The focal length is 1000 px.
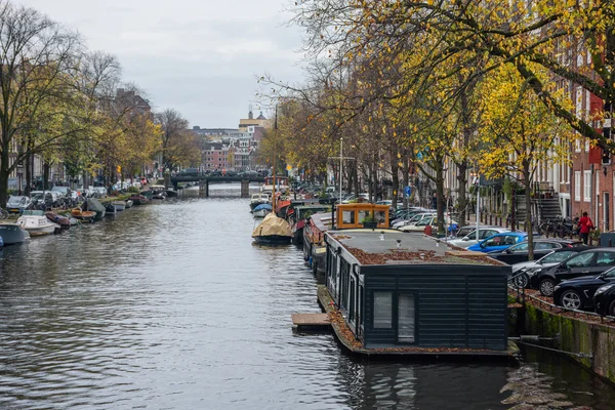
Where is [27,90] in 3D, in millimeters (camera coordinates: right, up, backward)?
(-21474, 8754, -76625)

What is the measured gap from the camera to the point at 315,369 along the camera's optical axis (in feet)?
92.0

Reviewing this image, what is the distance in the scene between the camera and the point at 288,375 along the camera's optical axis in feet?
90.4

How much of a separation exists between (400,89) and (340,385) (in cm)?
808

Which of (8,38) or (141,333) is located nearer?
(141,333)

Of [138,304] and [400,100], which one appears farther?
[138,304]

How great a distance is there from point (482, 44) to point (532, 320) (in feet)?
37.4

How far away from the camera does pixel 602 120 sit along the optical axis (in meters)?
24.0

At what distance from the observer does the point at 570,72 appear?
22.2 metres

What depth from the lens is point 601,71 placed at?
21359 millimetres

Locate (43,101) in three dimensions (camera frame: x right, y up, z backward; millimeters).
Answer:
(-20712, 8084, -78500)

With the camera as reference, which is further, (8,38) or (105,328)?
(8,38)

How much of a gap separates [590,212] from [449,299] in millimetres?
33423

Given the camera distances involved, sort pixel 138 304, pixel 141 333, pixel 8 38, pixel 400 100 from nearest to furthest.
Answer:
pixel 400 100
pixel 141 333
pixel 138 304
pixel 8 38

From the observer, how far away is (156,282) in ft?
157

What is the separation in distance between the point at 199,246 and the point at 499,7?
47222mm

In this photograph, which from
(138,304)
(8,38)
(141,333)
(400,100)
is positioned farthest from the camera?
(8,38)

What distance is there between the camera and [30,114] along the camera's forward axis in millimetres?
77438

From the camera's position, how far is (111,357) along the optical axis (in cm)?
3014

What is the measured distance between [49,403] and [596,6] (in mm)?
15764

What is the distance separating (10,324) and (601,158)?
32.0 metres

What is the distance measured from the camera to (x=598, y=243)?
48.5m

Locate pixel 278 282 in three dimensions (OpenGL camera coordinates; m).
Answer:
(-1.40, -3.72, -48.09)
